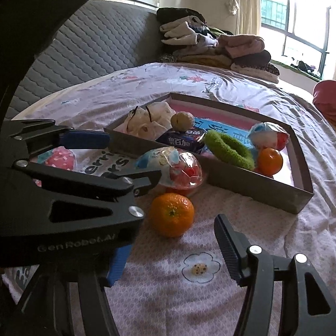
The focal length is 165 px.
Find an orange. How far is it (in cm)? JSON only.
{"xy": [172, 214], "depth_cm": 13.0}
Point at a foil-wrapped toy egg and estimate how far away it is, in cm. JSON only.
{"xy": [173, 165], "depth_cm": 14.7}
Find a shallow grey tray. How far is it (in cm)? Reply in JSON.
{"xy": [245, 181], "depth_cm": 17.1}
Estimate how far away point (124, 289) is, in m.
0.10
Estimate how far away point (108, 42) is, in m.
0.66
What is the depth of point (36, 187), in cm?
5.0
